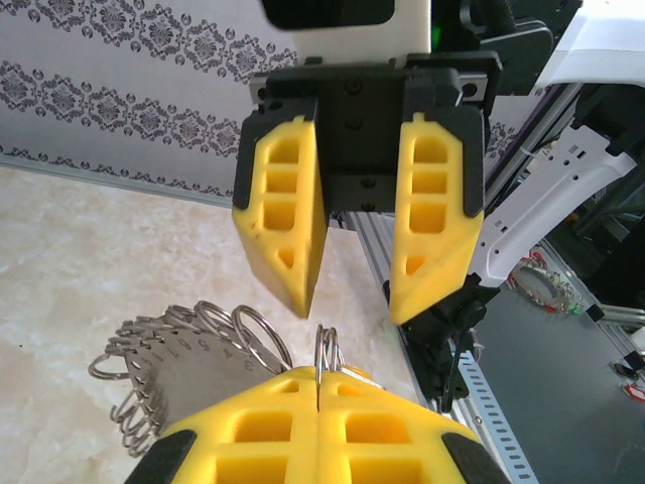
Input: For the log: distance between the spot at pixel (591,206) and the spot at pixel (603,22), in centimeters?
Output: 369.6 centimeters
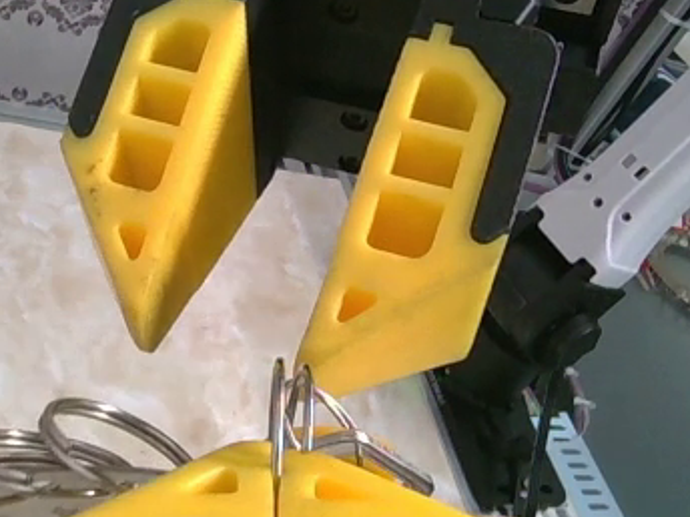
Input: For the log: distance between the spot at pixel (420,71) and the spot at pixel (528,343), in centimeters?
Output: 40.8 centimeters
